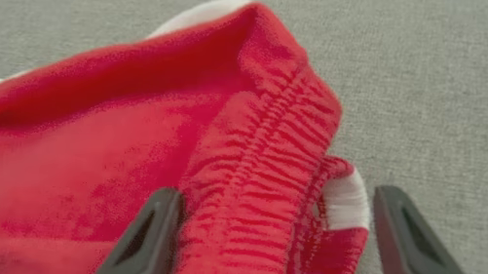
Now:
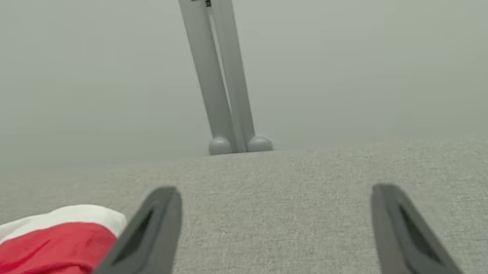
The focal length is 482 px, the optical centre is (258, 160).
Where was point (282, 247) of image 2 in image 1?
[400, 175]
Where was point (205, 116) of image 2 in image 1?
out of view
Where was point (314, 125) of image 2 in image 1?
out of view
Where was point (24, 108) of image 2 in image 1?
out of view
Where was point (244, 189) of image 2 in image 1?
[333, 39]
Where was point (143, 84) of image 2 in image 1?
out of view
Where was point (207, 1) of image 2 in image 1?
out of view
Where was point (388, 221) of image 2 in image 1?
on the gripper
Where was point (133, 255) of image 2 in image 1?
on the gripper
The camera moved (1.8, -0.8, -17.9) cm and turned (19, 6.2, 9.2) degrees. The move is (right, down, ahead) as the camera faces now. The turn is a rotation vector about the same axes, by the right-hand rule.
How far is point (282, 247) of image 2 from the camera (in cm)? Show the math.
Same point in image 1: (400, 175)
Lens distortion: small
Corrected for the turn = (400, 175) rotated by (-19, -6.2, -9.2) degrees = (365, 319)
Parallax in x = 365 − 282 = 83 px
Pixels from centre = 365 − 258 = 107 px
Depth = (focal length × move right − pixels from centre × move ahead) ÷ parallax = (482 × 1.8 − 107 × (-17.9)) ÷ 83 = (867.6 − (-1915.3)) ÷ 83 = 2782.9 ÷ 83 = 33.5 cm
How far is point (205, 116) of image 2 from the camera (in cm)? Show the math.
Same point in image 1: out of view, so can't triangulate
Depth by eye ≈ 79.7 cm
